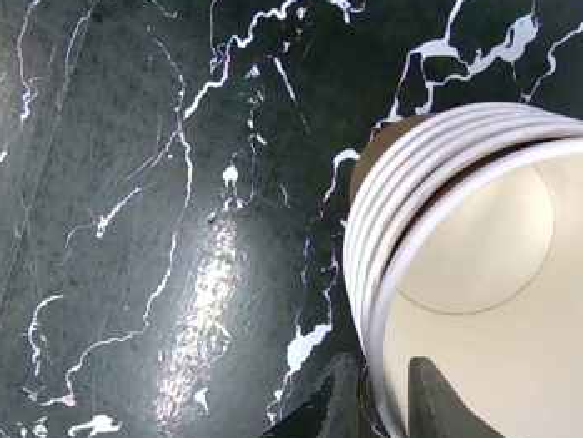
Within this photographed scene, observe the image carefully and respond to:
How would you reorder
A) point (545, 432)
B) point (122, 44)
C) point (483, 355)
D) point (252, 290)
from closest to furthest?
1. point (545, 432)
2. point (483, 355)
3. point (122, 44)
4. point (252, 290)

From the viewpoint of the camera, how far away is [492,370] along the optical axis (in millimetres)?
195

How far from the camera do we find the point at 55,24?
0.263 metres

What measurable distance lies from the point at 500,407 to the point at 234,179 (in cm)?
14.8

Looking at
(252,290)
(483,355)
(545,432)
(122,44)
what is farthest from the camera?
(252,290)

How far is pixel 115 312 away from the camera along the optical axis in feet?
0.960

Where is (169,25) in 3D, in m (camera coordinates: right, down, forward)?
(-0.045, -0.072, 0.263)

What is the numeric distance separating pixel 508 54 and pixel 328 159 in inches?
3.41

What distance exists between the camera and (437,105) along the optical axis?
0.273 m

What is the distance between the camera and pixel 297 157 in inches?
10.92

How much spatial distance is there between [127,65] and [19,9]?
4.1 cm

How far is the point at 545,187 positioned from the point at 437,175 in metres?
0.089

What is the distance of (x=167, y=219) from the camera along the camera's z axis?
28.3cm

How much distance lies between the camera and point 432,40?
26.6cm

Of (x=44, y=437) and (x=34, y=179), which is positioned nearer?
(x=34, y=179)

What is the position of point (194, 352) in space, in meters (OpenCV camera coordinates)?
(-0.043, 0.060, 0.299)

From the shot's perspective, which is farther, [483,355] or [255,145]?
[255,145]

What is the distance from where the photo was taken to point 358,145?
277 millimetres

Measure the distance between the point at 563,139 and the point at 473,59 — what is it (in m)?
0.154

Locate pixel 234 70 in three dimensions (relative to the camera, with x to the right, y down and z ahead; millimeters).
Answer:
(-21, -57, 268)

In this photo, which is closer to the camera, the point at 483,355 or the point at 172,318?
the point at 483,355

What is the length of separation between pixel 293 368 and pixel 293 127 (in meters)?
0.111

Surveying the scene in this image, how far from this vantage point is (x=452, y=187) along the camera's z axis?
13.2cm
